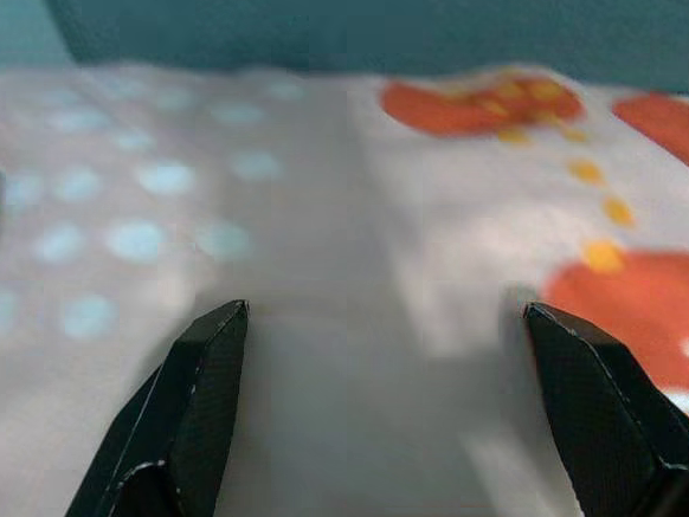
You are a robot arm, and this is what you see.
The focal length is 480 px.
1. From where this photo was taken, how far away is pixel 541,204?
around 13.6 cm
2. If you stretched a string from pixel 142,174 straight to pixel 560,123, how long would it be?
around 14.4 cm
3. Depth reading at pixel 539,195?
around 13.8 cm
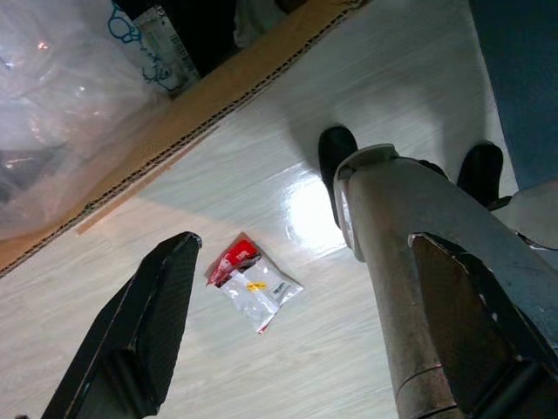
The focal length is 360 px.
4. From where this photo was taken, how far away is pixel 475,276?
around 8.1 cm
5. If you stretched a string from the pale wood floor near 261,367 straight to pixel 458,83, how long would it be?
around 65.7 cm
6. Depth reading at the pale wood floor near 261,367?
around 75.1 cm
